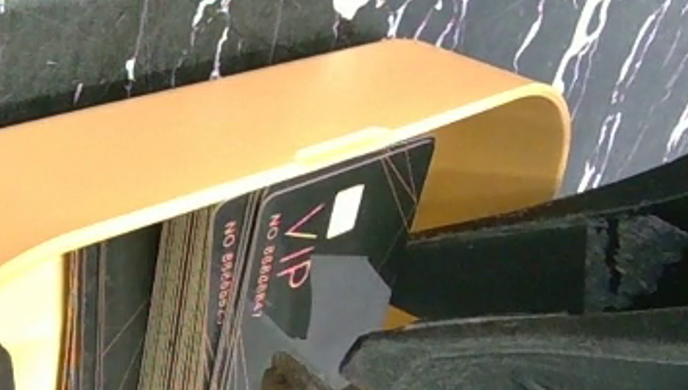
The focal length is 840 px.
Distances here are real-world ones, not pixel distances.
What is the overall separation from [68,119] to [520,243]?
118 mm

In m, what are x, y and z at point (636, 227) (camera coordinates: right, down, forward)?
(0.065, 0.008, 0.213)

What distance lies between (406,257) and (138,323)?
2.94 inches

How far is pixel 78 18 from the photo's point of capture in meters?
0.145

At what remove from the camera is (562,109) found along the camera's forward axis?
208 mm

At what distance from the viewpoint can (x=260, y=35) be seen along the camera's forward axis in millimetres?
186

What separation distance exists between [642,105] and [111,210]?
1.045 feet

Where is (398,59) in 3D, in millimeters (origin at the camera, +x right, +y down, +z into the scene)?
(10, -29, 190)

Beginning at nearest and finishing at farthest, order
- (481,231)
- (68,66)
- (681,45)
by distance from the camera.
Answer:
(68,66)
(481,231)
(681,45)

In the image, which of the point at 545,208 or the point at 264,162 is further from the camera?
the point at 545,208

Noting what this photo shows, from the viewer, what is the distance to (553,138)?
8.64 inches

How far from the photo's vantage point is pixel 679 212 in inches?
8.29

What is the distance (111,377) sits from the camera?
17.1cm

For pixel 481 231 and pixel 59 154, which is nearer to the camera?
pixel 59 154

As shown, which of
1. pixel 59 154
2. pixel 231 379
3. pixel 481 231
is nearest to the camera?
pixel 59 154

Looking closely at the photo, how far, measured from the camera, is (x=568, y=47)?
1.012ft

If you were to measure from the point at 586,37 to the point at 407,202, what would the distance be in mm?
146

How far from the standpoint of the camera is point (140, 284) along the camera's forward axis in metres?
0.163

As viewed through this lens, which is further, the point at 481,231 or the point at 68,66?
the point at 481,231

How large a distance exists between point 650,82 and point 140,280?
0.281m

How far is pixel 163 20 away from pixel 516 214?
10.3cm

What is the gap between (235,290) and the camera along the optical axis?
16.1 cm

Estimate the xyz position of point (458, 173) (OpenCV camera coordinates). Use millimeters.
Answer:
(28, -5, 233)
